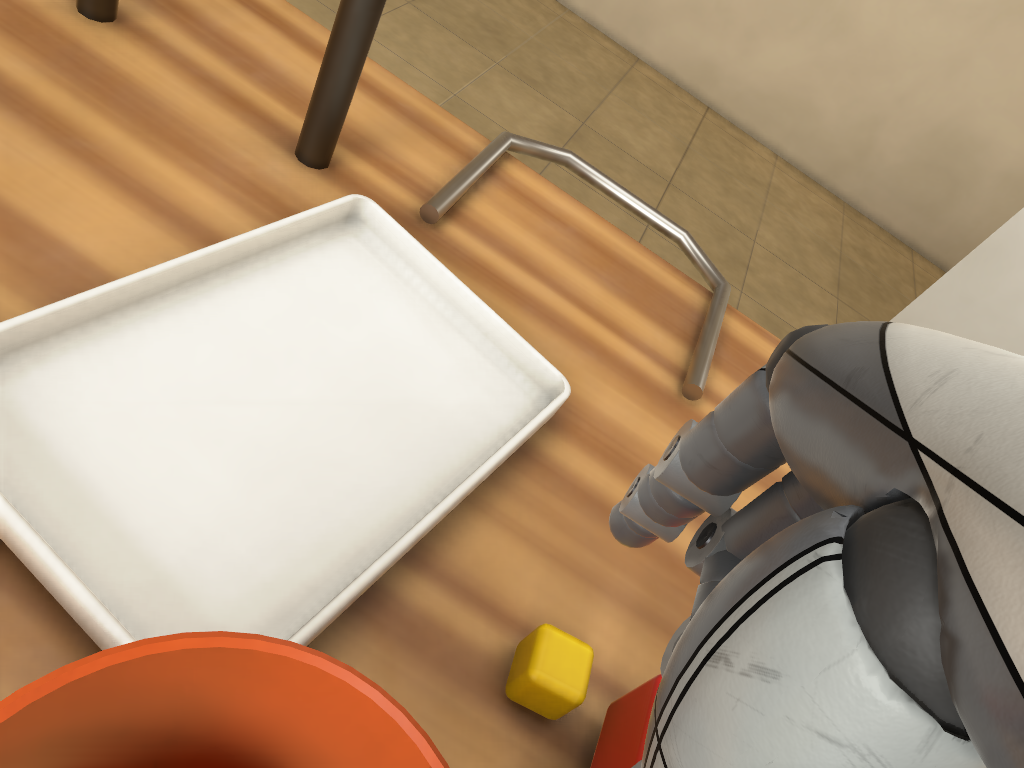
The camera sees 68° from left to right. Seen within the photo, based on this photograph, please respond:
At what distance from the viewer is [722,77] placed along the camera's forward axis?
2916 millimetres

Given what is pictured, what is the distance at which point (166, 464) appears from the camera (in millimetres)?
273

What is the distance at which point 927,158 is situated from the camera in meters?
2.830

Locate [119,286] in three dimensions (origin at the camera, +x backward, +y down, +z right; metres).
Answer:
(-0.289, -0.037, -0.148)

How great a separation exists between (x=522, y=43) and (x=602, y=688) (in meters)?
2.608

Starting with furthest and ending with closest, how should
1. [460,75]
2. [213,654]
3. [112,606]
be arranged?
[460,75]
[112,606]
[213,654]

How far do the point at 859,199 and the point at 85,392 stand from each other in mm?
3203

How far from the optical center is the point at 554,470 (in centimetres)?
36.0

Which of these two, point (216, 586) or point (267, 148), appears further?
point (267, 148)

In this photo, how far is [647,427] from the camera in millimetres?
410

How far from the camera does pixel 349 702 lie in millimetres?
153

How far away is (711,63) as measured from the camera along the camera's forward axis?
9.516 feet

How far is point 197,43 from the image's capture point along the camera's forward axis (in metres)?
0.440

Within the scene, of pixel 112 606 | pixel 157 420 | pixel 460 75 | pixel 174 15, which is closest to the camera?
pixel 112 606

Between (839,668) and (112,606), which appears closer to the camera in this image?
(839,668)

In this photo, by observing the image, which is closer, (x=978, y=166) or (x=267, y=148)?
(x=267, y=148)

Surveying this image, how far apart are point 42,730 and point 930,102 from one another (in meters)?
3.208

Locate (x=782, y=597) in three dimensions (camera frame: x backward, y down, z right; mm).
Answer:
(-82, 23, 29)

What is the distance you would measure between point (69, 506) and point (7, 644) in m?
0.045

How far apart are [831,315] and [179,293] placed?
2342mm

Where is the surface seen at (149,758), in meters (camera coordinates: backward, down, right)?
(-0.191, 0.094, -0.091)

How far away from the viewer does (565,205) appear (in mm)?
512

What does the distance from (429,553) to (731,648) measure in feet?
0.750
